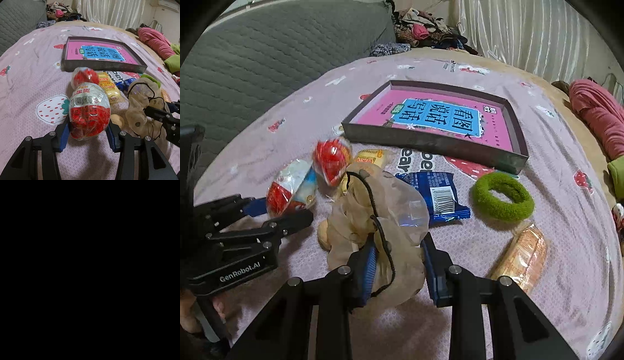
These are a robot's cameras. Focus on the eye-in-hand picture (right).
> Could you figure out which of the blue snack wrapper located at (x=438, y=194) and the orange wrapped snack located at (x=523, y=255) is farther away?
The blue snack wrapper is deeper.
> What's the depth to the shallow dark box located at (x=430, y=141)?
Around 235 millimetres.
> Where along the depth axis is the surface at (x=306, y=199), counting from the camera?
The depth is 145 millimetres.
> What's the camera's distance to the pink book located at (x=438, y=116)?
That's 298 millimetres.
> How far apart are the orange wrapped snack located at (x=523, y=255) and the blue snack wrapper located at (x=438, y=194) in real space, point to point?
The distance is about 101 millimetres.
> Please give distance of the pink book located at (x=438, y=116) from the shallow dark box located at (x=430, y=141).
About 101 millimetres apart.
> Let me know the depth of the surface at (x=371, y=82).
The camera is 434 millimetres from the surface at (x=371, y=82).
> How far away from the viewer does the surface at (x=542, y=220) sit?
155 millimetres from the camera.
